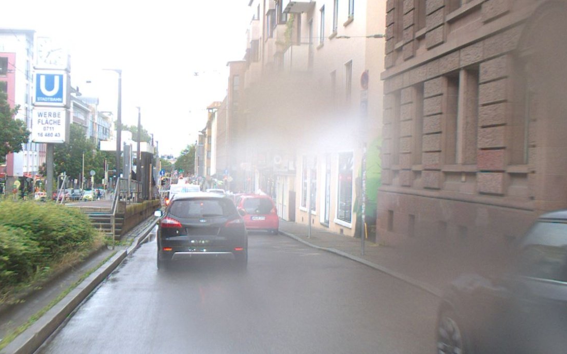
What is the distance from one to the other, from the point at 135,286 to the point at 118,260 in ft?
11.8

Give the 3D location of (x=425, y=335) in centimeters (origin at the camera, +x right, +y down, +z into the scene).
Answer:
(153, 163, 914)

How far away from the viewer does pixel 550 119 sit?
13576 mm

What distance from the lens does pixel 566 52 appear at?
12857 mm

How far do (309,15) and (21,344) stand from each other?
34.5 meters

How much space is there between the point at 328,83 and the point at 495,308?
29112 mm

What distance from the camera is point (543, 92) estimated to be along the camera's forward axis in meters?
13.7

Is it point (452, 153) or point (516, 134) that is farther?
point (452, 153)

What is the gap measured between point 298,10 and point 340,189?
472 inches

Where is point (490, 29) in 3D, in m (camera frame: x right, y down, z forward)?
(3.88, -2.64, 16.13)

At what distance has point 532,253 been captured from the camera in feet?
19.2

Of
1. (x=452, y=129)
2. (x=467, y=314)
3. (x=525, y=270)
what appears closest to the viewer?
(x=525, y=270)

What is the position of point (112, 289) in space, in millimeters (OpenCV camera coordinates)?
(-2692, 1696, 12962)

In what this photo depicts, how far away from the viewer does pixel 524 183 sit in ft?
49.4

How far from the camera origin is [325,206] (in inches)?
1388

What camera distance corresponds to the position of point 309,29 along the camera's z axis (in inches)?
1594

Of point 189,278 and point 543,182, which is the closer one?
point 543,182

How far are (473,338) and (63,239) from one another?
9.23 m

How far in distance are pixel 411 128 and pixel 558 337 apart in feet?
55.0

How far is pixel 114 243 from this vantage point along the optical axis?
1962 cm

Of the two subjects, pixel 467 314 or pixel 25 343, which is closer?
pixel 467 314

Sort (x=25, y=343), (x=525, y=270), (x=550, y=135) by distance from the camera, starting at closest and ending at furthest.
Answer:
(x=525, y=270) → (x=25, y=343) → (x=550, y=135)

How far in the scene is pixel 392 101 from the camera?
23.7 m
